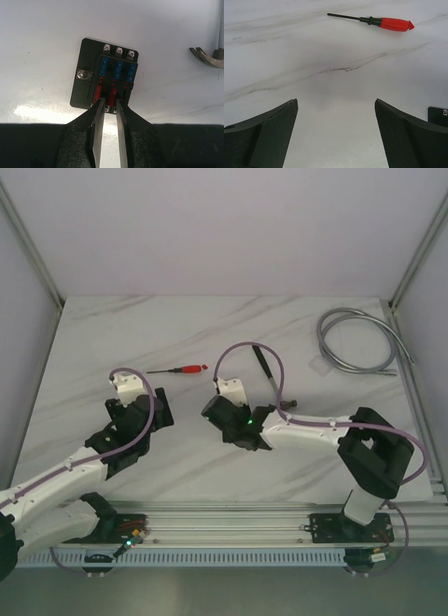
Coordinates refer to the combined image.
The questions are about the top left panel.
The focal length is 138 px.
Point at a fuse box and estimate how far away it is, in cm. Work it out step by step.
Pixel: (108, 78)
Edges: (75, 71), (133, 83)
Size in pixels = √((133 − 75)² + (83 − 71)²) = 59 px
Real size ≈ 7.1 cm
Distance = focal length × real size / size in pixels = 138 × 7.1 / 59 = 16.6 cm
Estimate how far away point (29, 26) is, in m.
0.15
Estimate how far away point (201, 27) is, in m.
0.18
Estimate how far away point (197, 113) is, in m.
0.20
